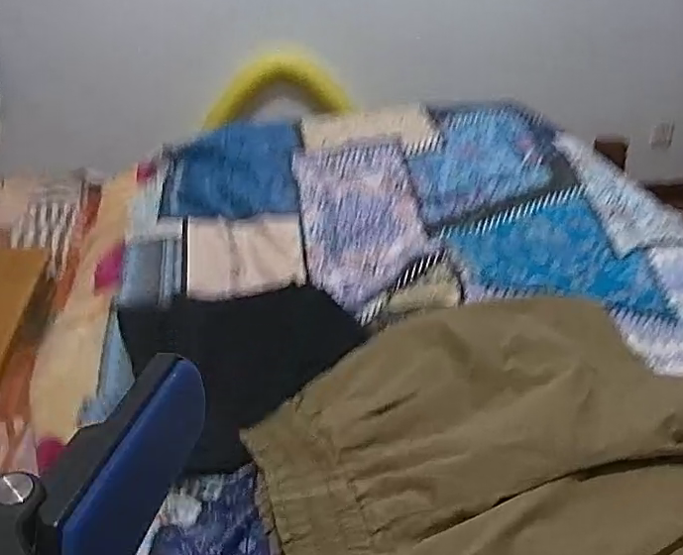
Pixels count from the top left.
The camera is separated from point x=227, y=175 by 85.8 centimetres.
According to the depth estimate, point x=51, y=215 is 98.7 centimetres from the camera.
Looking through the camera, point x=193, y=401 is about 11.3 centimetres away.
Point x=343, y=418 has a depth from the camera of 42.6 centimetres.
